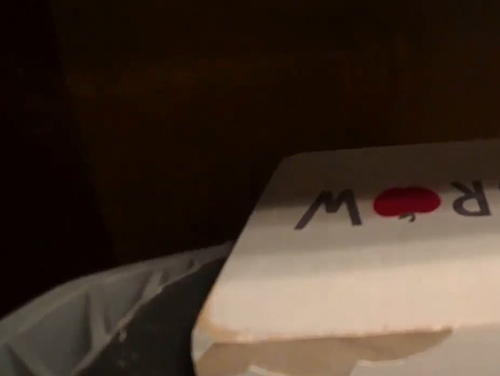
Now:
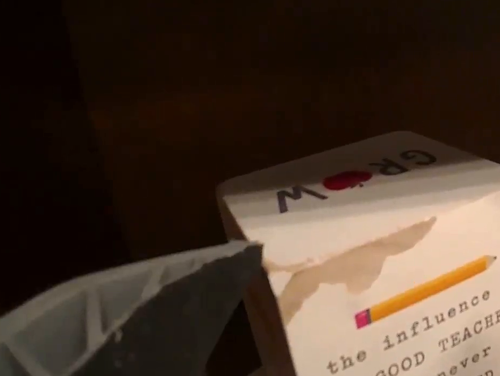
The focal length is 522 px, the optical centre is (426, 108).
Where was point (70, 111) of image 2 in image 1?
[44, 74]
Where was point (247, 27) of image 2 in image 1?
out of view
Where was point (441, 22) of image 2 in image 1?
out of view
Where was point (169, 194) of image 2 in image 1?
[156, 174]
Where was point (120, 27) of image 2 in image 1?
out of view
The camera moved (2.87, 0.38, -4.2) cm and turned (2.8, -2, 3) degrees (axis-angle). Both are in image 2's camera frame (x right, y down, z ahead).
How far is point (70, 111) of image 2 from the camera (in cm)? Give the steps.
Same point in image 1: (44, 74)
Lens distortion: too large to triangulate
Estimated depth ≈ 30.6 cm
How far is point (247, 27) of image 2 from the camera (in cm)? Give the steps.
Same point in image 1: out of view, so can't triangulate
Estimated depth ≈ 32.1 cm
